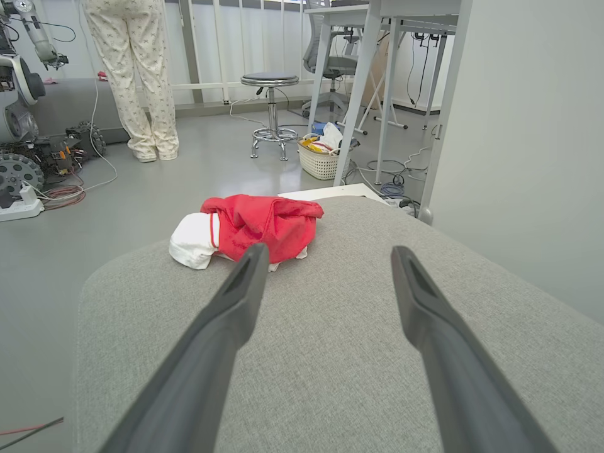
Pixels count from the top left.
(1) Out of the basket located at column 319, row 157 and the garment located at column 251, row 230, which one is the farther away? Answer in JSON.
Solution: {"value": "basket"}
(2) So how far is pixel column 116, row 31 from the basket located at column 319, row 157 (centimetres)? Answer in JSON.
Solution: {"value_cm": 108.8}
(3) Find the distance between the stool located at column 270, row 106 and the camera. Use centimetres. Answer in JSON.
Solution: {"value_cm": 182.3}
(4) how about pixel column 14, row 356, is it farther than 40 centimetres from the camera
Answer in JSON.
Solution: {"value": true}
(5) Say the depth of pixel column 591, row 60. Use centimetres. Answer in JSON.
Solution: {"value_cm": 41.1}
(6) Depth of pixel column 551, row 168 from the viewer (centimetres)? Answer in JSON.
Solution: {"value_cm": 50.0}
